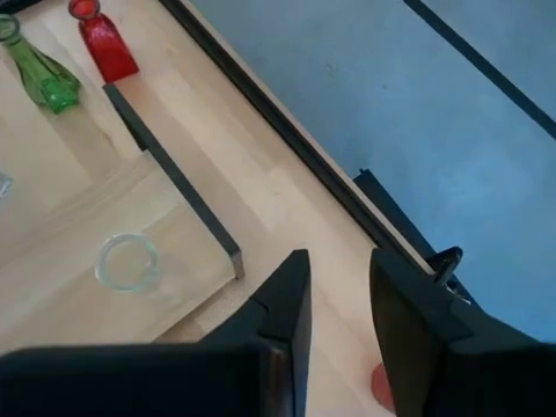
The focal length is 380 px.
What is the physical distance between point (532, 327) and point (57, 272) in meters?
1.519

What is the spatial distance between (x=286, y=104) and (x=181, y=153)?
1.084m

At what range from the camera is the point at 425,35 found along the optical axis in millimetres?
1691

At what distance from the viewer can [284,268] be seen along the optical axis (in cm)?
9.2

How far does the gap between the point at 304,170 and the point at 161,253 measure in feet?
0.723

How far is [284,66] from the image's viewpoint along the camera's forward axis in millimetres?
1600

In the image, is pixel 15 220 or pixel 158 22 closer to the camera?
pixel 15 220

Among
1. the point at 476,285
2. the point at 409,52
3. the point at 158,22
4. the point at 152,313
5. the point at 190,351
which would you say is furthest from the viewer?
the point at 409,52

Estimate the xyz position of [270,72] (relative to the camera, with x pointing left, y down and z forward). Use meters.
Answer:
(0.030, -0.576, 1.589)

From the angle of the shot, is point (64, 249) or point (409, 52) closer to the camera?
point (64, 249)

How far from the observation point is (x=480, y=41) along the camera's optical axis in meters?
1.699

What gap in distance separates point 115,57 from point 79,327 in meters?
0.356

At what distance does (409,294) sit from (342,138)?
148.7 centimetres

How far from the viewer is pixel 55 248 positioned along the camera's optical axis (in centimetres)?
44.3

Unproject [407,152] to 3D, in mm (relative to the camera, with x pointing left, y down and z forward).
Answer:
(-528, -229, 1506)

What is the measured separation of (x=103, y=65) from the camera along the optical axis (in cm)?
53.3

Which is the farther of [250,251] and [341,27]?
[341,27]

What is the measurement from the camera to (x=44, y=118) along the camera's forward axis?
53.8 cm

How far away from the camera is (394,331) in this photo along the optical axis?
0.081 metres

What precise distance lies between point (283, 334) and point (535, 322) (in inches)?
64.07

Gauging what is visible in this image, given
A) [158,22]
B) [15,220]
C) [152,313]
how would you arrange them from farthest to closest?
[158,22], [15,220], [152,313]

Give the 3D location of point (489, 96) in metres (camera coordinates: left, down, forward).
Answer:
(-0.938, -0.496, 1.608)

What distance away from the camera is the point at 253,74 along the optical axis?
1.845 feet
